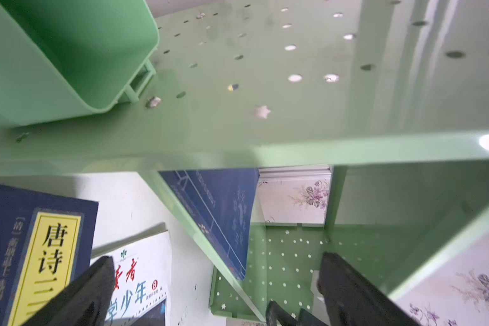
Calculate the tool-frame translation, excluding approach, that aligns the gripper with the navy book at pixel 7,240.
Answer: left by 13.0 cm, down by 2.1 cm
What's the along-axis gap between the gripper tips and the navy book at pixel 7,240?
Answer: approximately 3.3 cm
